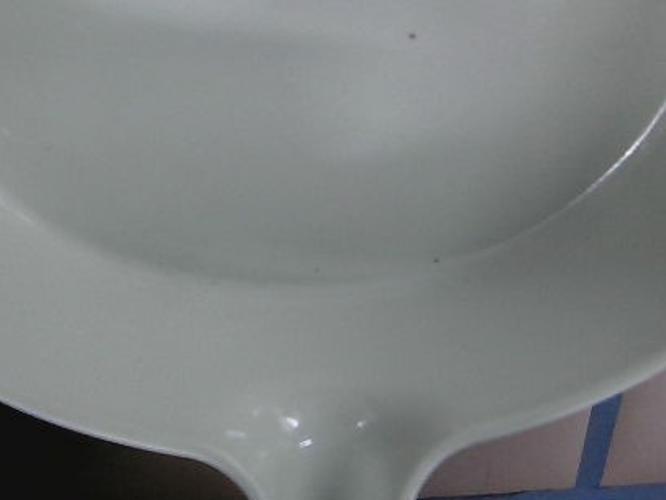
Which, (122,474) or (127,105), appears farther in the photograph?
(122,474)

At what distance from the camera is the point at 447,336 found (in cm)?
16.6

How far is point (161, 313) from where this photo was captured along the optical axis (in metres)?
0.171

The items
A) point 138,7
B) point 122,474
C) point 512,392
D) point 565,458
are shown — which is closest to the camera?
point 512,392

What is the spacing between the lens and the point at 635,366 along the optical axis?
0.472ft

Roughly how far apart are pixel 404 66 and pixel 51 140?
0.085 meters

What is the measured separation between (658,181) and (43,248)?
0.454 feet

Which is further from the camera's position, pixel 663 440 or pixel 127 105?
pixel 663 440

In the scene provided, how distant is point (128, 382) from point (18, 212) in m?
0.053

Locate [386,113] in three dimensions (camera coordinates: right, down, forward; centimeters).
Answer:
(1.3, -3.3, 18.7)

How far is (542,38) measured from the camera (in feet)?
0.592

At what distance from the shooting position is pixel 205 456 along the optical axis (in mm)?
146

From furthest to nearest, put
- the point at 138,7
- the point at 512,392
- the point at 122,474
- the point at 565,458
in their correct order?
the point at 565,458, the point at 122,474, the point at 138,7, the point at 512,392

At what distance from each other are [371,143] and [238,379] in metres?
0.067

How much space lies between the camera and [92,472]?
257 mm

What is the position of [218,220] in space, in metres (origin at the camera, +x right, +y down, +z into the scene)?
(-0.028, -0.007, 0.188)

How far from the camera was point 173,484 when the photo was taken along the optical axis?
0.262m

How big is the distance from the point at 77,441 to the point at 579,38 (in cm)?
19.5

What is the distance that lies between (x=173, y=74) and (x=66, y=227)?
44 mm

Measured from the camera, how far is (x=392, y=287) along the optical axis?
18.5cm

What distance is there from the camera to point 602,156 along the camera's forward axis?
0.185m

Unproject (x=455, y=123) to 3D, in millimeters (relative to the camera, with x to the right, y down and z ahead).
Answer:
(29, -30, 187)

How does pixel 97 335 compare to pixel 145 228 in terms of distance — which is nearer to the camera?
pixel 97 335
